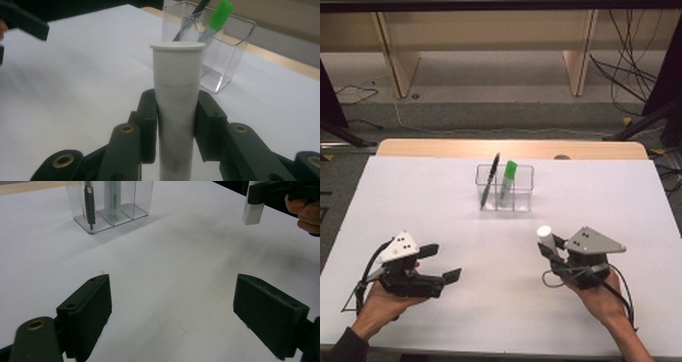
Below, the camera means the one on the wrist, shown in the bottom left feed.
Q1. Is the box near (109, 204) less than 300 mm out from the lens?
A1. Yes.

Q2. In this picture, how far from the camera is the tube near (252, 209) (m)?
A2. 0.210 m.

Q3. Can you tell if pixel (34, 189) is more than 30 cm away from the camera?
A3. Yes.

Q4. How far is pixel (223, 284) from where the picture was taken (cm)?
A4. 22.7 cm.

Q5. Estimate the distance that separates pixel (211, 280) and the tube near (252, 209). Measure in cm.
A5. 10.5 cm.

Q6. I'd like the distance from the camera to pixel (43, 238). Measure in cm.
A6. 22.8 cm.

